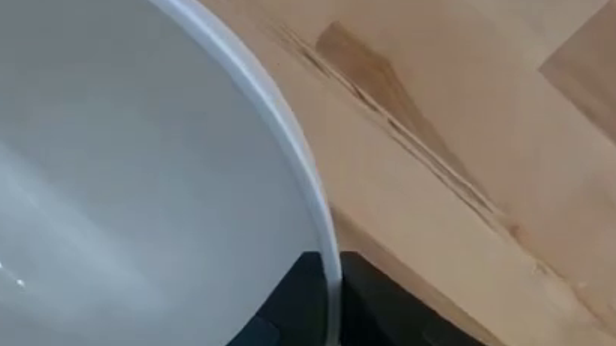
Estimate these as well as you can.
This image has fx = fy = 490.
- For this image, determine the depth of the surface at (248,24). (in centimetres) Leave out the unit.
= 17.8
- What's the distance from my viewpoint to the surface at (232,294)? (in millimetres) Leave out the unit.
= 137
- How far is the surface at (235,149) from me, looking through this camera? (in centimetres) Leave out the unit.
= 12.1
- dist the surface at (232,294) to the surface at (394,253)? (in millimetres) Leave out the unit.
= 95
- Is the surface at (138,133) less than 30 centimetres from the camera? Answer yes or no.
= yes
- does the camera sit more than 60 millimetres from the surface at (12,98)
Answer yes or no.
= yes
